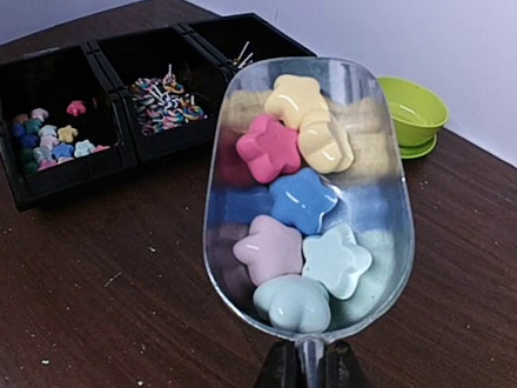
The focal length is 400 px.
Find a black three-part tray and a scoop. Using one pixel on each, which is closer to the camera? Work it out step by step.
Black three-part tray: pixel (94, 71), depth ≈ 35.9 cm
Scoop: pixel (371, 188), depth ≈ 13.1 cm
Depths: 13.1 < 35.9
Answer: scoop
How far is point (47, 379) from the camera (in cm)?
20.2
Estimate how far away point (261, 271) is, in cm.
11.2
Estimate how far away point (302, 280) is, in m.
0.110
